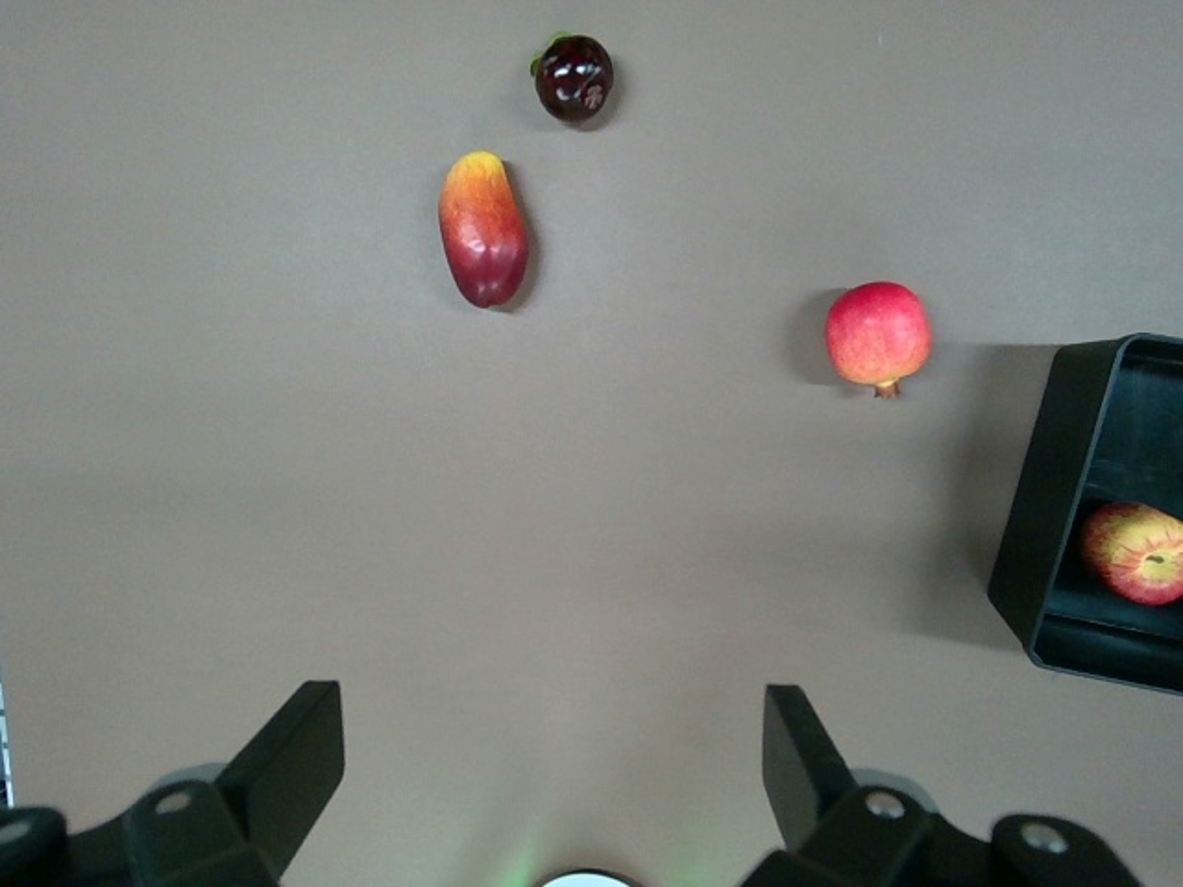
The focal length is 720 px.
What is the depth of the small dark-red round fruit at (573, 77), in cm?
52.7
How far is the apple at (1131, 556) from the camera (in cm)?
54.0
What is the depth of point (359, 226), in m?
0.626
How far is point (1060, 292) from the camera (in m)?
0.559
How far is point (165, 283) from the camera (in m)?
0.659
